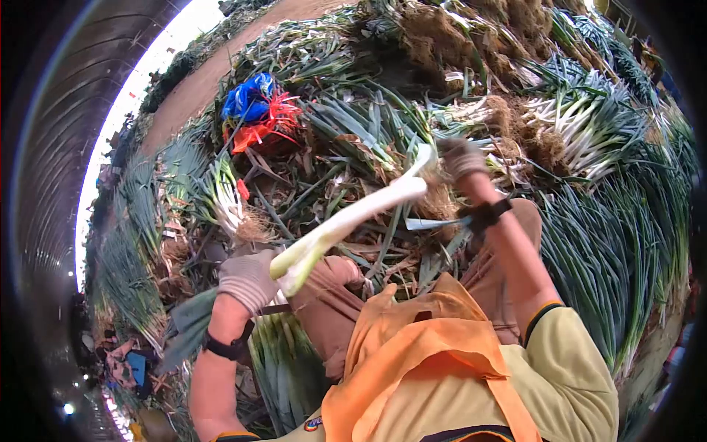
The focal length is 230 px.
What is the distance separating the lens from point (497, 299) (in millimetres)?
385

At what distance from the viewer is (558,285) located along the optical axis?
18.22 inches

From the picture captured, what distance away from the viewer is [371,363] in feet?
0.837

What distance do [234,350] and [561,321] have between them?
1.423 feet

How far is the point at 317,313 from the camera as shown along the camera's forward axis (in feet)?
1.570

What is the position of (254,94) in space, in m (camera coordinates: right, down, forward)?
(-0.583, -0.725, 0.981)

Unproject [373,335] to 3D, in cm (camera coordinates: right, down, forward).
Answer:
(2.4, 21.4, 41.6)

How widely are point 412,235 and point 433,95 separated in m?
0.775

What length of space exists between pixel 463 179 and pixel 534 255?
0.170m

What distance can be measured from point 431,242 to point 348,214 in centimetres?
56.0

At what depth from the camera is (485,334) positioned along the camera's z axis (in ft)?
0.783

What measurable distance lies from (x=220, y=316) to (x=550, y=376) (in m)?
0.411

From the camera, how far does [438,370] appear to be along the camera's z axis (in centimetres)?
20.7

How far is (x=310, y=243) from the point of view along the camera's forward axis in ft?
1.033

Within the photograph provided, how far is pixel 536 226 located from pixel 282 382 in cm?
84.5

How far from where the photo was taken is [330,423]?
0.172 meters

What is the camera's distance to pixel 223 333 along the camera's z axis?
0.246 meters

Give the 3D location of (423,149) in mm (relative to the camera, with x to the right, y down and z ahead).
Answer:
(120, -150, 408)
